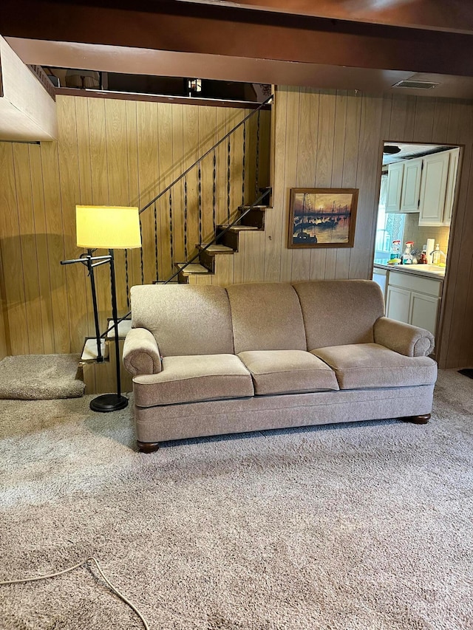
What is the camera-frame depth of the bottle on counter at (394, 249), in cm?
625.0
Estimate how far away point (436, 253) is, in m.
5.438
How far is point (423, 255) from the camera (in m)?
5.504
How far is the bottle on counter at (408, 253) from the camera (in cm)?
583.8
